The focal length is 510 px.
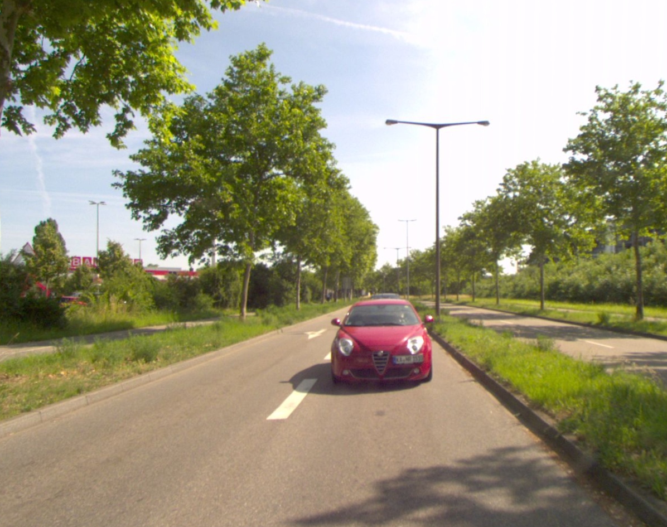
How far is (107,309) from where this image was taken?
2725cm

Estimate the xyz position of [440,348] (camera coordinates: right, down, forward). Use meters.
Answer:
(3.15, 2.47, 14.27)

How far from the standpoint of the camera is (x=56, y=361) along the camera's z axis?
12919 millimetres

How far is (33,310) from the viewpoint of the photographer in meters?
21.3

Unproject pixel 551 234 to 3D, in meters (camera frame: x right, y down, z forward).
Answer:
(14.58, -1.93, 32.58)

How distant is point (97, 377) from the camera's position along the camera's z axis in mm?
10130

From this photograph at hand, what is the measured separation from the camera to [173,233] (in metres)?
23.9

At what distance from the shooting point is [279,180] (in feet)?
80.1

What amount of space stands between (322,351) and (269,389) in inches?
232

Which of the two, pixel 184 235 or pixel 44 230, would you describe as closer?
pixel 184 235

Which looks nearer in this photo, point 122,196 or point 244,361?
point 244,361

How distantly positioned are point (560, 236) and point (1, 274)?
29758mm

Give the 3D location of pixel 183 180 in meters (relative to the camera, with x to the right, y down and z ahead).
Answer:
(-5.38, -2.97, 19.70)

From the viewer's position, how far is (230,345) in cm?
1547

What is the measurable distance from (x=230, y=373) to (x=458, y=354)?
526 cm

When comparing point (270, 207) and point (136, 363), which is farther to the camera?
point (270, 207)

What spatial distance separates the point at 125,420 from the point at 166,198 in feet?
49.6

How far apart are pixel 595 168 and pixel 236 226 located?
51.6 feet

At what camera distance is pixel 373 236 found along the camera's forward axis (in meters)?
52.0

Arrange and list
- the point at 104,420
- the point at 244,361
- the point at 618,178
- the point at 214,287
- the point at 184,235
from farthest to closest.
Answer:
the point at 214,287, the point at 184,235, the point at 618,178, the point at 244,361, the point at 104,420

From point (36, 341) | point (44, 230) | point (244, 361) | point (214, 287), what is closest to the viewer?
point (244, 361)

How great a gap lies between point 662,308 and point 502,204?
14.3 metres

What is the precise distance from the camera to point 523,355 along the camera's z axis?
990 centimetres
